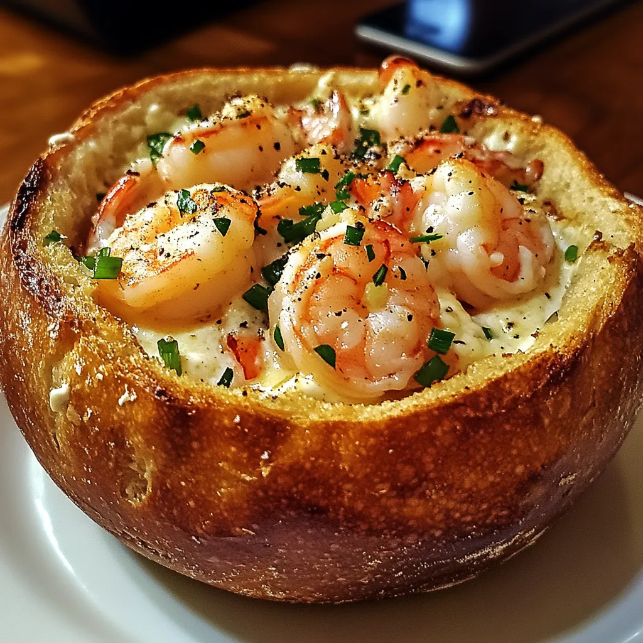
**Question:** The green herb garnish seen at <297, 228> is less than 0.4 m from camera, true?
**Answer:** Yes

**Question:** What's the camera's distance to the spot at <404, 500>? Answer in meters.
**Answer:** The camera is 0.226 m from the spot at <404, 500>.

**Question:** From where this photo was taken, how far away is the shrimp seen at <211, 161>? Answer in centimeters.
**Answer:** Looks like 27.6 cm.

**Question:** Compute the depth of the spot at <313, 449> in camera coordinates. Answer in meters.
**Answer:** About 0.224 m from the camera.

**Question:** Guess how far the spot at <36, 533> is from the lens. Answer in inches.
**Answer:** It's 10.3 in away.

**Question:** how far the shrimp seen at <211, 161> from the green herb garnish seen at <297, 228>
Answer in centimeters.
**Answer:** 2.8 cm or so.

